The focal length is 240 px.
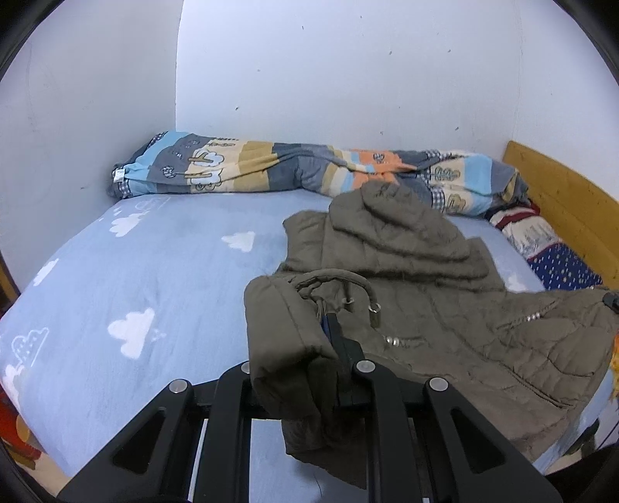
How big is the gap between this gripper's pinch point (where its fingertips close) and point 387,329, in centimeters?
21.3

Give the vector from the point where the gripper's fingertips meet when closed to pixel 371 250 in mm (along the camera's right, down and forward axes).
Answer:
(109, -50, 273)

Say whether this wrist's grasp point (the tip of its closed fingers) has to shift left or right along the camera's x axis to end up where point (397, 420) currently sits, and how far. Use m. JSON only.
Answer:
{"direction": "right", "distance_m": 0.025}

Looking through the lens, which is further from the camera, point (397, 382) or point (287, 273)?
point (287, 273)

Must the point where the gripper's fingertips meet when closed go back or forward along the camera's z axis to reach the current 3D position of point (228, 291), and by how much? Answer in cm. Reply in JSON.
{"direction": "forward", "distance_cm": 24.9}

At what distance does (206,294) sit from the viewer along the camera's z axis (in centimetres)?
36.9

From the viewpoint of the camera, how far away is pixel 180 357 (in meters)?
0.269

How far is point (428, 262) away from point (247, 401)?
1.323 feet

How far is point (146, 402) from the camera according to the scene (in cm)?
20.4

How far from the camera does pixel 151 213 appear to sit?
0.591 metres

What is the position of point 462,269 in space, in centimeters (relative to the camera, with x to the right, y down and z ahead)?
(30.2, 2.0, 39.7)

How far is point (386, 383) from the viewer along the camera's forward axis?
0.068 meters

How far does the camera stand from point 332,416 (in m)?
0.070

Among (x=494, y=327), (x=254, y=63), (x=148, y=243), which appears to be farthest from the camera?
(x=254, y=63)

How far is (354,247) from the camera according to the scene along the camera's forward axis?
40.5 centimetres

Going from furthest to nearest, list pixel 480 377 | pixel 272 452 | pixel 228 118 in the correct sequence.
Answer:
1. pixel 228 118
2. pixel 480 377
3. pixel 272 452

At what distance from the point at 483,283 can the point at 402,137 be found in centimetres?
92.5

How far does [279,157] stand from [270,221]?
0.833 ft

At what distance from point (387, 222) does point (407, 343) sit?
0.777ft

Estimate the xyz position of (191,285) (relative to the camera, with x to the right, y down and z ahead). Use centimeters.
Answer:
(-20.4, 4.7, 38.2)

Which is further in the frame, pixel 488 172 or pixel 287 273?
pixel 488 172

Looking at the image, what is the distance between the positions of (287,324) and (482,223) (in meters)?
1.003

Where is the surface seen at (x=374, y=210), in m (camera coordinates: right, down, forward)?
(0.129, -0.095, 0.450)

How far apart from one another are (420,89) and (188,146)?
3.599 feet

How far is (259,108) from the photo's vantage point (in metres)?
0.972

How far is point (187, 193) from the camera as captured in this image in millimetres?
704

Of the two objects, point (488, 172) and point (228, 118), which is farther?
point (228, 118)
